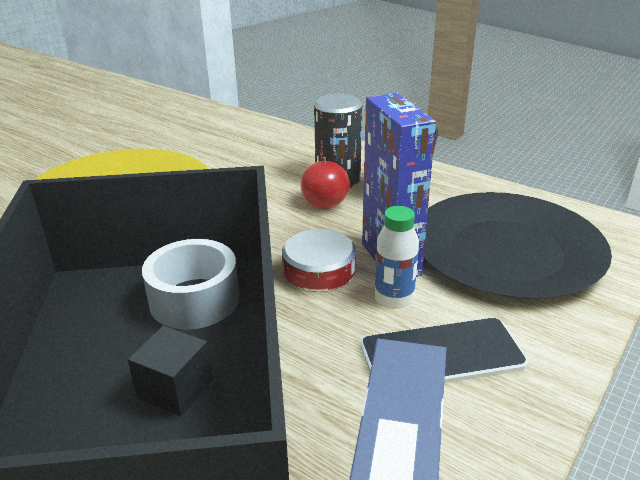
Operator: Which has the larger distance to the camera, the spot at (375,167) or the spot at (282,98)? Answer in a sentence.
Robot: The spot at (282,98) sits farther back.
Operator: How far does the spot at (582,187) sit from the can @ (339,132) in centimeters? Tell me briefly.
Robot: About 177.2cm.
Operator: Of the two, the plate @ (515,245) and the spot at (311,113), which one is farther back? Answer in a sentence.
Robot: That's the spot at (311,113).
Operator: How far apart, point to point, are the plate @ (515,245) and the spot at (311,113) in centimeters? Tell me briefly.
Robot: Straight line: 231.6cm.
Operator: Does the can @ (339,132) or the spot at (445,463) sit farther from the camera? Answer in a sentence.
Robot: The can @ (339,132) is further away.
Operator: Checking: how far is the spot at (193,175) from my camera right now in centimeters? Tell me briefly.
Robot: Somewhere near 69.3cm.
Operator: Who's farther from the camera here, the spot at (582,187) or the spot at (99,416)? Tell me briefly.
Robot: The spot at (582,187), by depth.
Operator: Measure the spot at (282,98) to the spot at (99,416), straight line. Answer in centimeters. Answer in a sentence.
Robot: I get 274.3cm.
